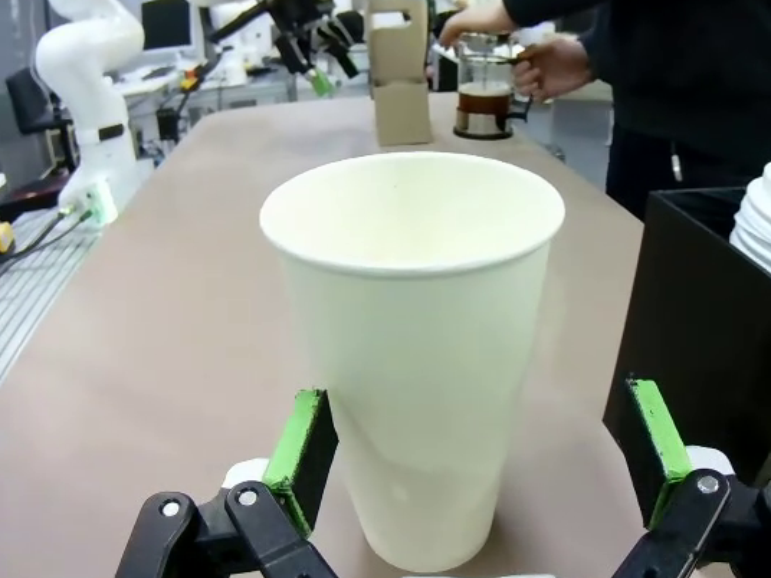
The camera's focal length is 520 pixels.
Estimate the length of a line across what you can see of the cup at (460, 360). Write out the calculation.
Physical size ≈ 12.7 cm
Opposite edges: (391, 153), (500, 478)
Apparent size = √((500 - 391)² + (478 - 153)²) = 343 px
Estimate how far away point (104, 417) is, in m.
0.276
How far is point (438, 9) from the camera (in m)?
4.086
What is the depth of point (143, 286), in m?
0.418
